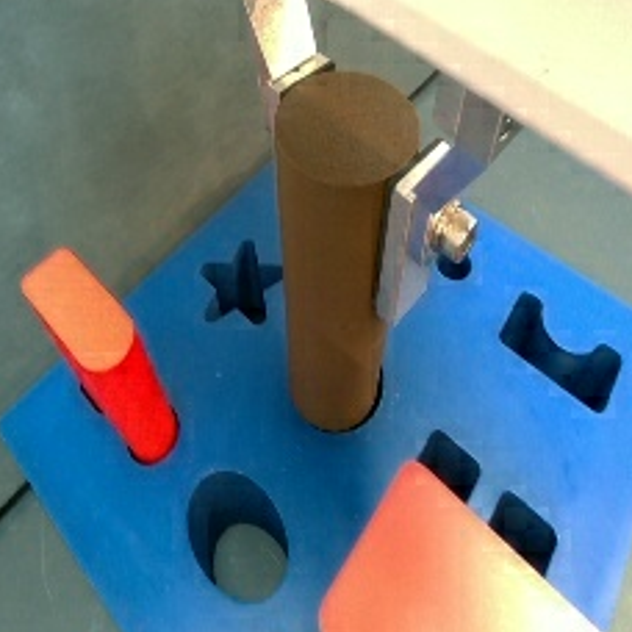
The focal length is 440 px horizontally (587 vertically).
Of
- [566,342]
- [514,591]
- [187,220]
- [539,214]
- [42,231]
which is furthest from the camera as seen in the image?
[539,214]

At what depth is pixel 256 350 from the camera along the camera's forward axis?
20.6cm

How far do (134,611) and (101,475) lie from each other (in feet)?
0.15

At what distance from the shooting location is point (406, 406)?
19.1cm

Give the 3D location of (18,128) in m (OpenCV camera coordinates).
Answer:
(-0.153, -0.072, 0.224)

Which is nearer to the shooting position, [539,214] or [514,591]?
[514,591]

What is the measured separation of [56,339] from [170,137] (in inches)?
5.65

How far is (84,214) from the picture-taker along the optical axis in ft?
0.79

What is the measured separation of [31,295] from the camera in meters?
0.16

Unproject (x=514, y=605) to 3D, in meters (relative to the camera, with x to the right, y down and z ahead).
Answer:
(0.028, 0.030, 0.059)

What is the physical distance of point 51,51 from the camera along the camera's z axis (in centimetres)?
23.2

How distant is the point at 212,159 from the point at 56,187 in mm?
91

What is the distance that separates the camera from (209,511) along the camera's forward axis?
190mm

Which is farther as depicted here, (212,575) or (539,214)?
(539,214)

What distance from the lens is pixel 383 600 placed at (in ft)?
0.20

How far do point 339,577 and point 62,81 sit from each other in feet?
0.83

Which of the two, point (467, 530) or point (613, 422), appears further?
point (613, 422)

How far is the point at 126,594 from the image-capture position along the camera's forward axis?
156mm

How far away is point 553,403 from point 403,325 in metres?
0.07

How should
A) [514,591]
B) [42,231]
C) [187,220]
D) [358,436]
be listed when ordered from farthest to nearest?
[187,220] → [42,231] → [358,436] → [514,591]

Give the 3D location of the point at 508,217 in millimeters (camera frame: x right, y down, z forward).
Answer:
(142, -54, 320)

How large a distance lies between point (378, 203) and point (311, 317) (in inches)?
1.62

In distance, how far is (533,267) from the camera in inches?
8.98
